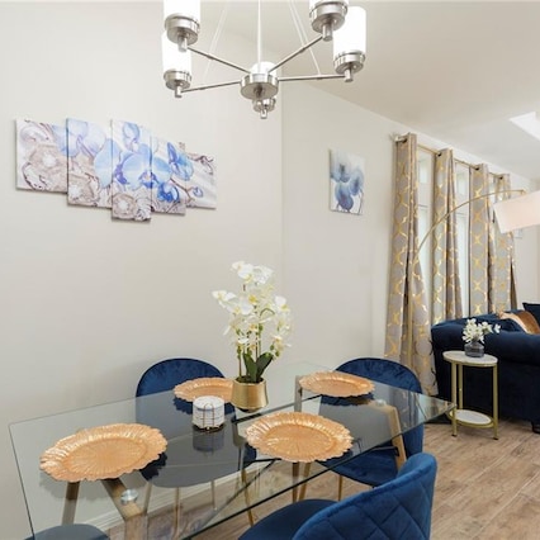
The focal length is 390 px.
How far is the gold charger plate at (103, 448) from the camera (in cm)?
121.6
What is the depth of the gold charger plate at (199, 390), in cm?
179.0
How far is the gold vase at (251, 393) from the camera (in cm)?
149.9
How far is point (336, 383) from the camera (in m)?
1.893
